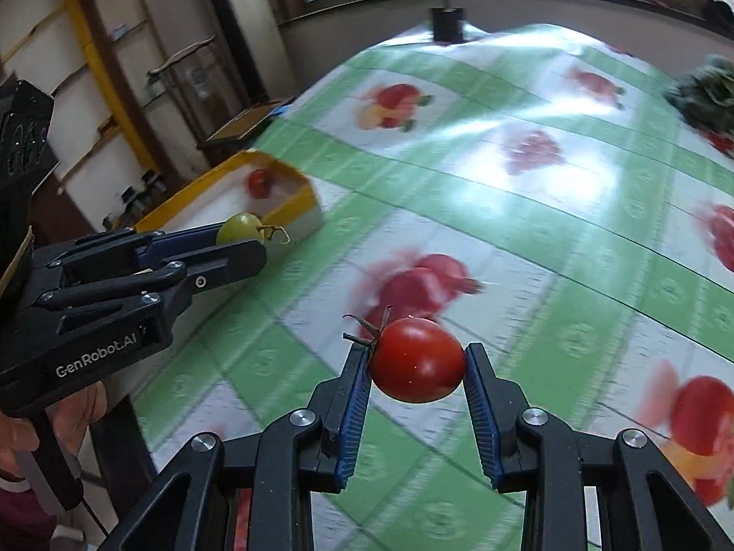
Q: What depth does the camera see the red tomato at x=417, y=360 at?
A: roughly 0.102 m
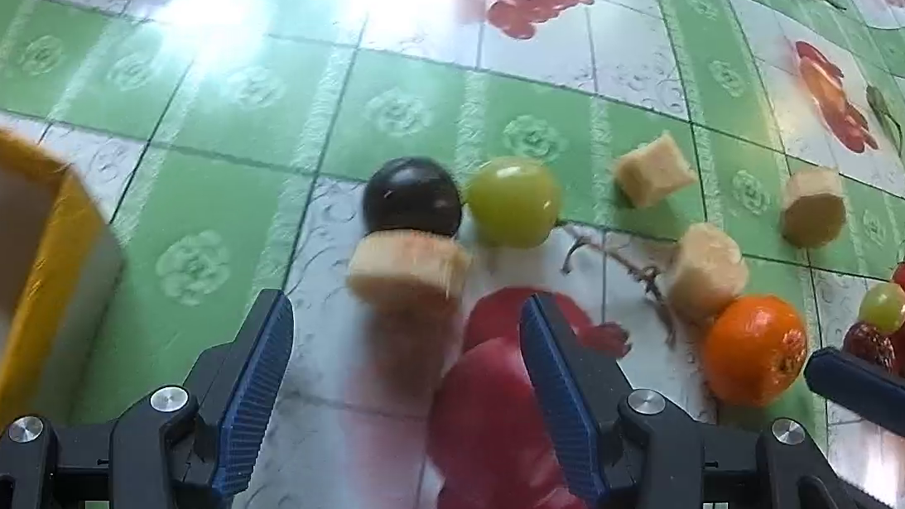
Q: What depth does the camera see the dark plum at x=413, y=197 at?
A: roughly 0.137 m
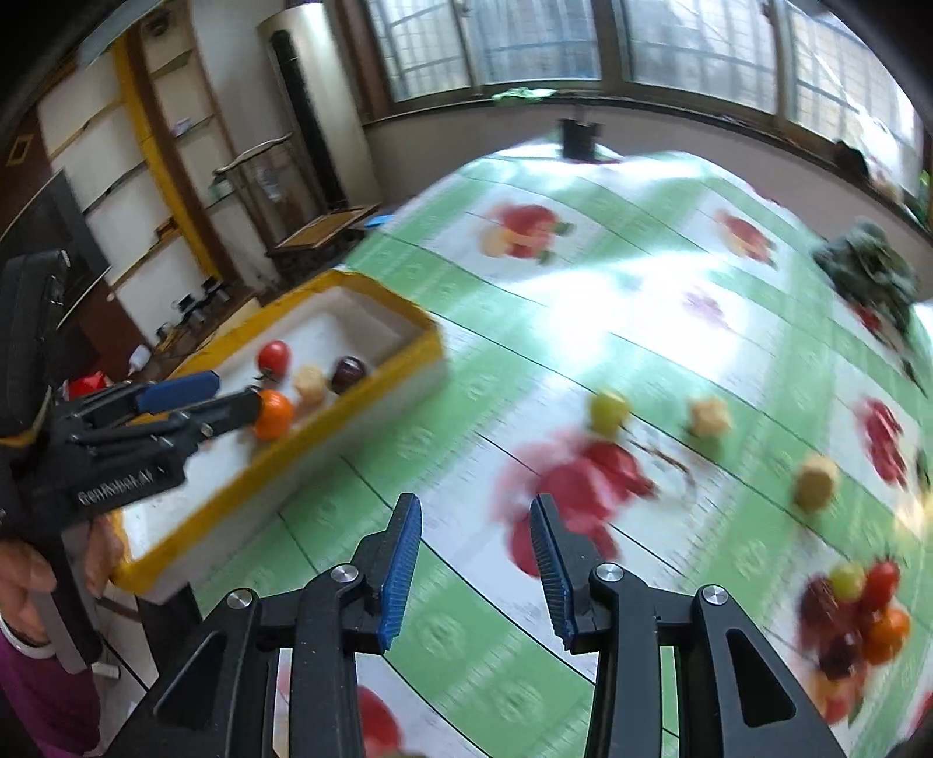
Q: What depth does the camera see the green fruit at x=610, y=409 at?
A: roughly 0.193 m
